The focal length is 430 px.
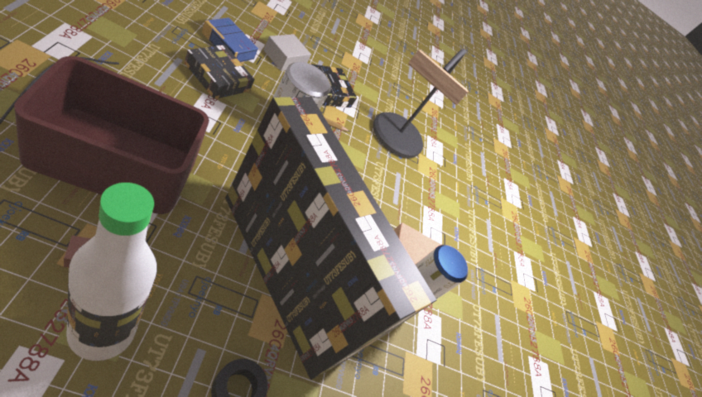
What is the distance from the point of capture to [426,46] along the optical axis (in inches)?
47.43

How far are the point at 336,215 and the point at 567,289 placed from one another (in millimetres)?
649

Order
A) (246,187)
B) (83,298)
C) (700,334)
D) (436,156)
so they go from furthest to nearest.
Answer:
(700,334), (436,156), (246,187), (83,298)

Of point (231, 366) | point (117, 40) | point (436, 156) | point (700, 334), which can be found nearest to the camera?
point (231, 366)

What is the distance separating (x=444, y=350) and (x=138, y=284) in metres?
0.446

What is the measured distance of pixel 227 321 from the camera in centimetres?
49.3

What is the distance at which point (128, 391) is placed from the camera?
1.343 ft

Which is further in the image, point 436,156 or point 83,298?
point 436,156

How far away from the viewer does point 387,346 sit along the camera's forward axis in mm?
576

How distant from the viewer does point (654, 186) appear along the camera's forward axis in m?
1.437

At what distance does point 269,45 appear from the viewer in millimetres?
811

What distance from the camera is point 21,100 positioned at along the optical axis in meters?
0.436

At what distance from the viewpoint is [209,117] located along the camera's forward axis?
0.660 meters

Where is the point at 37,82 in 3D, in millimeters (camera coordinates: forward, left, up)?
(457, 335, 124)

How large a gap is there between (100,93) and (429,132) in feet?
2.087

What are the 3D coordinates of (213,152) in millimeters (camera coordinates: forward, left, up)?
(624, 201, 67)

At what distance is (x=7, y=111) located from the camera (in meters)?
0.508

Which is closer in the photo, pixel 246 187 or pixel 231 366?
pixel 231 366

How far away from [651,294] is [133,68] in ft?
3.843

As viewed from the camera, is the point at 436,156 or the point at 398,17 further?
the point at 398,17

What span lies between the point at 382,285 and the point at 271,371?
19.7cm

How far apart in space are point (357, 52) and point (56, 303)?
0.788 metres

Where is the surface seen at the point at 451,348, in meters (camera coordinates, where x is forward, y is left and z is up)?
(0.627, -0.147, -0.220)
